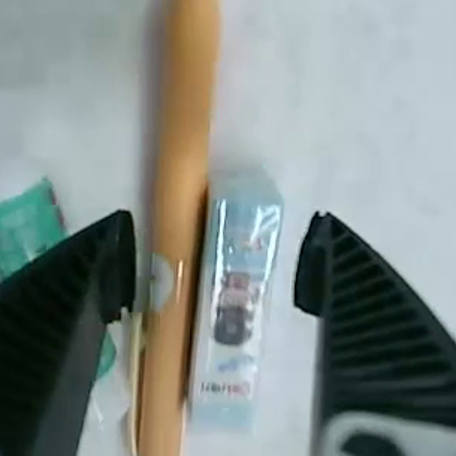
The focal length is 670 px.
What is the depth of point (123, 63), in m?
0.153
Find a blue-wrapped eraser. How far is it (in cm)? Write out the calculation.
Position in the image: (233, 299)
Edge pixels: (220, 427), (250, 167)
Size in the image = √((250 - 220)² + (427 - 167)²) = 262 px
Real size ≈ 6.2 cm
Depth = focal length × real size / size in the image = 670 × 6.2 / 262 = 15.9 cm
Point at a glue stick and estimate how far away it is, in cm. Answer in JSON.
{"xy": [9, 204], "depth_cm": 15.5}
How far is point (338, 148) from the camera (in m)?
0.160
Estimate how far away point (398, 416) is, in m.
0.084
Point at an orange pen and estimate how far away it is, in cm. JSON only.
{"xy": [180, 142], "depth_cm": 14.9}
